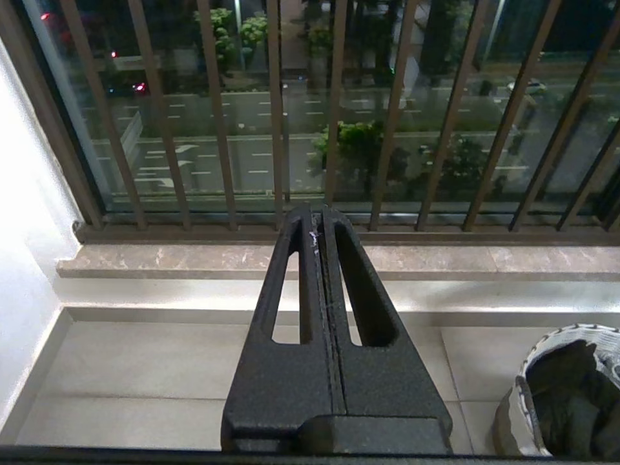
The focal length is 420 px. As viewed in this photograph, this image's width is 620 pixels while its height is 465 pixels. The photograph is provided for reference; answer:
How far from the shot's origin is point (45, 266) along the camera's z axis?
109.0 cm

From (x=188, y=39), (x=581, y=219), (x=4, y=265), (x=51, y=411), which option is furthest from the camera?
(x=581, y=219)

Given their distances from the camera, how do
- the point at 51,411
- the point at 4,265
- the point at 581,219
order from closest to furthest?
the point at 4,265, the point at 51,411, the point at 581,219

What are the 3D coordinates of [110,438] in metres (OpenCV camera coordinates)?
(-0.505, 0.521, 1.020)

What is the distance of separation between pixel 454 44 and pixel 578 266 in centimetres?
67.9

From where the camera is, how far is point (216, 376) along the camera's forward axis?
1150 mm

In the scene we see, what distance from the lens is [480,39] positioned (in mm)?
824

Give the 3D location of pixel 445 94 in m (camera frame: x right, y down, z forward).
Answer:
(0.278, -0.287, 0.901)

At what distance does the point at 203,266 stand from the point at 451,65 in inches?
28.89

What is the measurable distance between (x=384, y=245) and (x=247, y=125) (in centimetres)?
48.4

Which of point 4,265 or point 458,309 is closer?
point 4,265

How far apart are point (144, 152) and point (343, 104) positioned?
1.579ft

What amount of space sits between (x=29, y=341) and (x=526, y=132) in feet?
4.388

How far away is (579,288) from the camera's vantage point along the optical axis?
1199 millimetres

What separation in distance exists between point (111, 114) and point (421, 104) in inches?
26.68

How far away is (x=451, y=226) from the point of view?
1144 mm

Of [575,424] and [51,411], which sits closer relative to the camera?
[575,424]

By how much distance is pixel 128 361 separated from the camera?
1170 mm

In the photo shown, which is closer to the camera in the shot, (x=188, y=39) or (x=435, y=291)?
(x=188, y=39)

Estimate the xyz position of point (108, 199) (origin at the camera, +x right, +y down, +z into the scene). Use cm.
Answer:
(-55.7, -9.1, 112.8)

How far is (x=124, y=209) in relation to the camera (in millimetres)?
1140

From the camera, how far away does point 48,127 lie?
0.923 m

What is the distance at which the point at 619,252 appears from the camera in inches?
45.97
